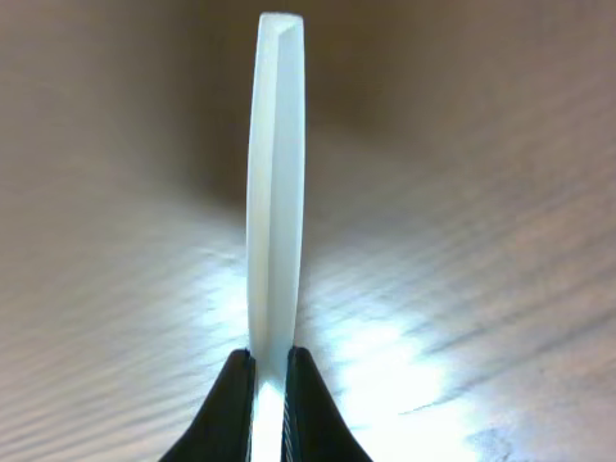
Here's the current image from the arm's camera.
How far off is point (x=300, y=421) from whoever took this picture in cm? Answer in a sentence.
It's about 6.7 centimeters away.
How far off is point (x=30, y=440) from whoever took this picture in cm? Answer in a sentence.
It's about 15.1 centimeters away.
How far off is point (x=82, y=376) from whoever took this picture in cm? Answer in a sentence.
It's about 14.1 centimeters away.
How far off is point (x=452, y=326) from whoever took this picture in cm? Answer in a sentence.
It's about 13.1 centimeters away.
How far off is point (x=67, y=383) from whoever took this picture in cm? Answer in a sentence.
It's about 14.2 centimeters away.
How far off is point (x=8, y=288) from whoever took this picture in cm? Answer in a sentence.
It's about 13.0 centimeters away.
